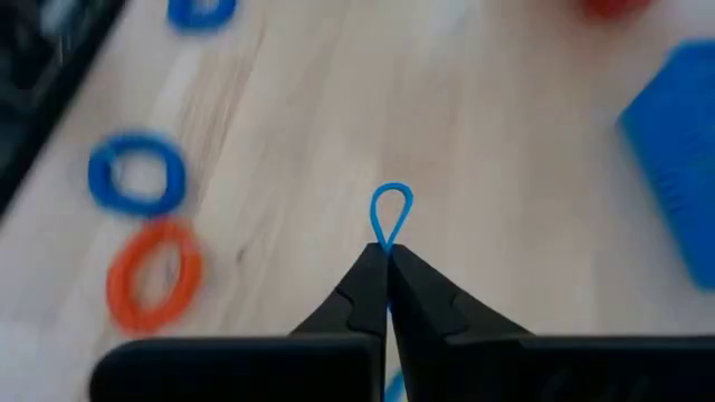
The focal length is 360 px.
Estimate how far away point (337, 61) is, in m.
0.246
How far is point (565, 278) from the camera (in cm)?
21.4
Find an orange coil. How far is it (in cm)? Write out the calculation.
Position in the image: (140, 319)
Edges: (124, 249), (187, 307)
Size in pixels = √((187 − 124)² + (307 − 249)²) = 86 px
Real size ≈ 4.4 cm
Depth = focal length × real size / size in pixels = 360 × 4.4 / 86 = 18.4 cm
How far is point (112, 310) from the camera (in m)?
0.171
